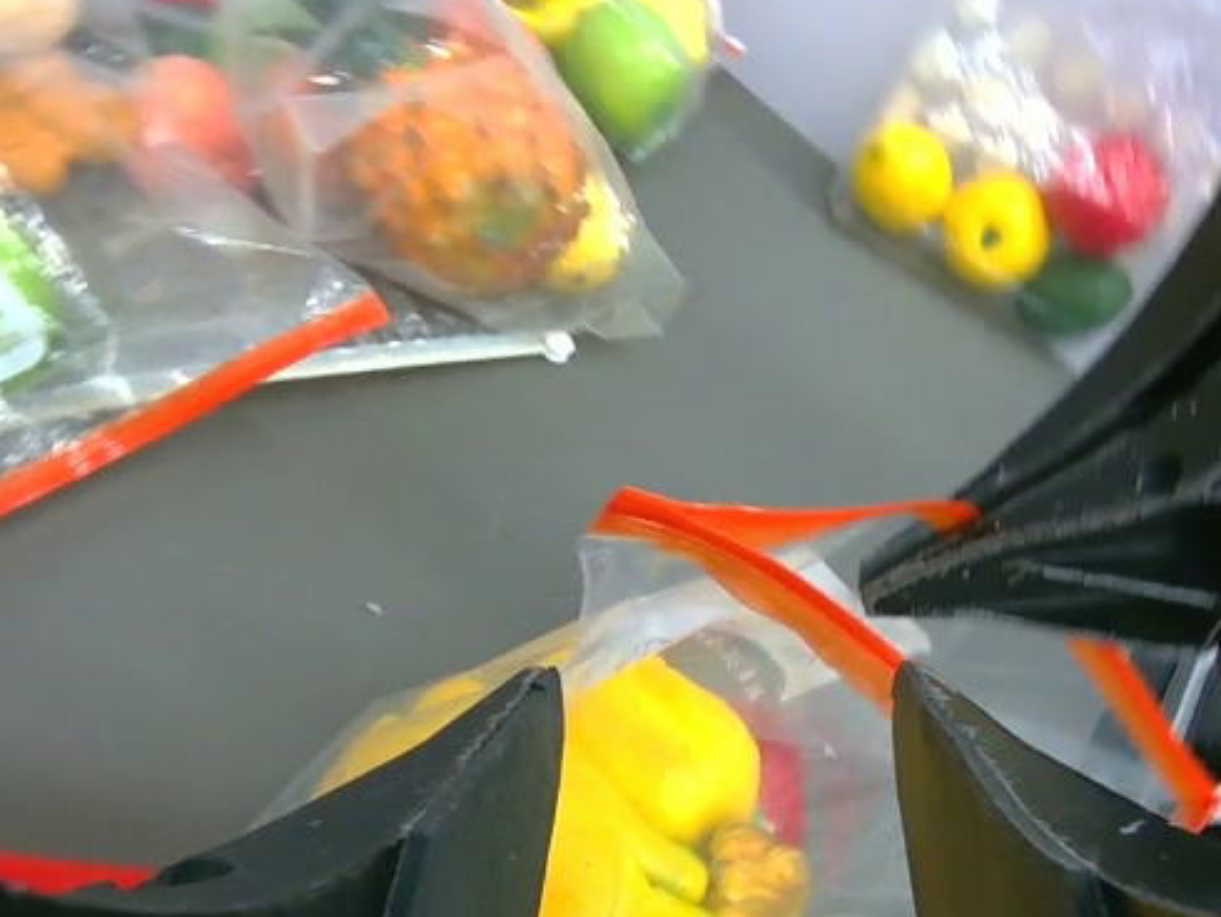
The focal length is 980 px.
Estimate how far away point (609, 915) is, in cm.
21.8
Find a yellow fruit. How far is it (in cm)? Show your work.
Position in the image: (900, 175)
Endpoints: (866, 140), (940, 214)
Apparent size = sqrt((940 - 866)**2 + (214 - 140)**2) = 105 px
Real size ~ 7.3 cm
Depth = focal length * real size / apparent size = 980 * 7.3 / 105 = 68.1 cm
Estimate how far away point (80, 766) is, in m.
0.33
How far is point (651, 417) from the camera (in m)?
0.53
